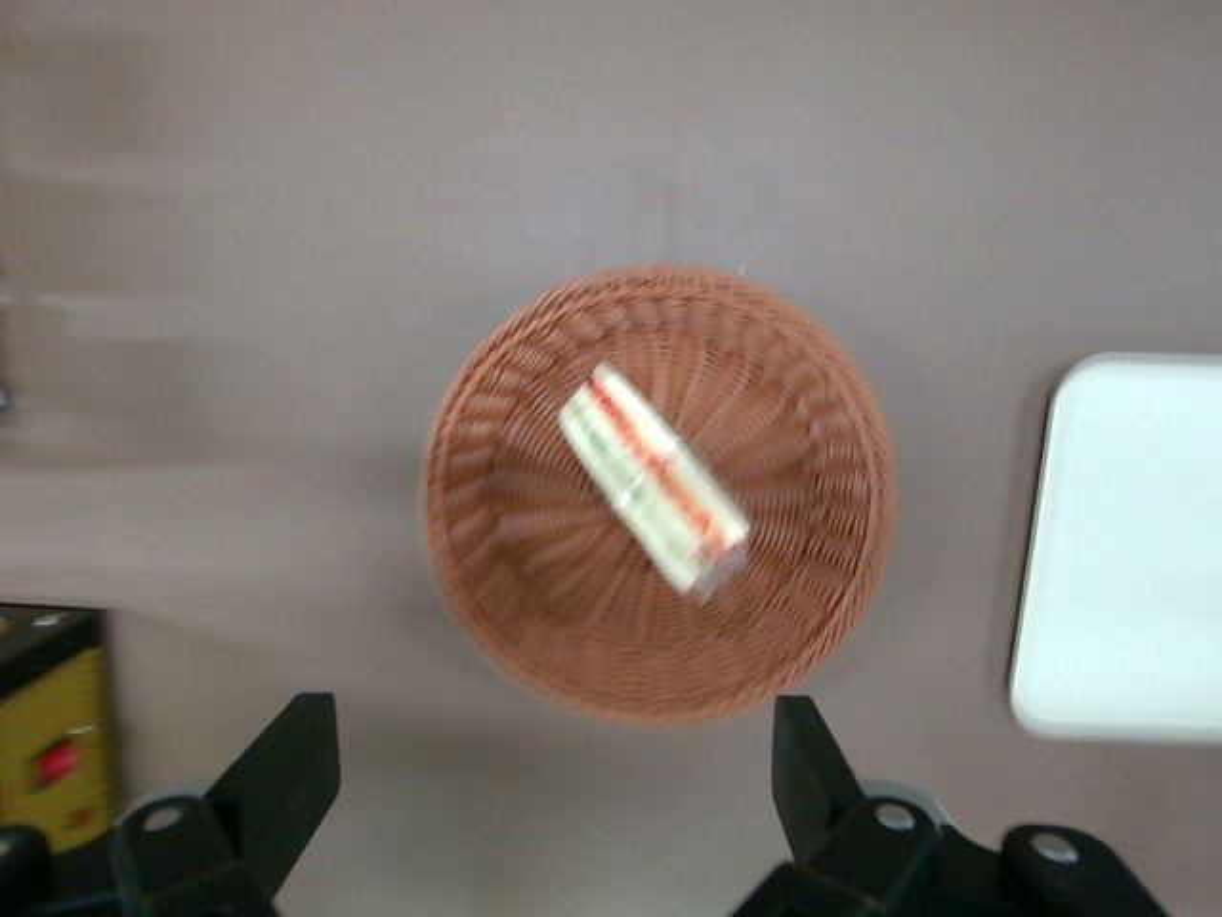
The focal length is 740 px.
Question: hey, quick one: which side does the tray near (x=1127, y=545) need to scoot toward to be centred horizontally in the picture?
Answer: Left

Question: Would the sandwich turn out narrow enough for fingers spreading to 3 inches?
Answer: Yes

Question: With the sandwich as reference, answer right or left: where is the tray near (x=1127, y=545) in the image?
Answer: Right

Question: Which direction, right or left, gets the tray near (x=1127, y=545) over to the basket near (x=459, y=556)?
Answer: Left

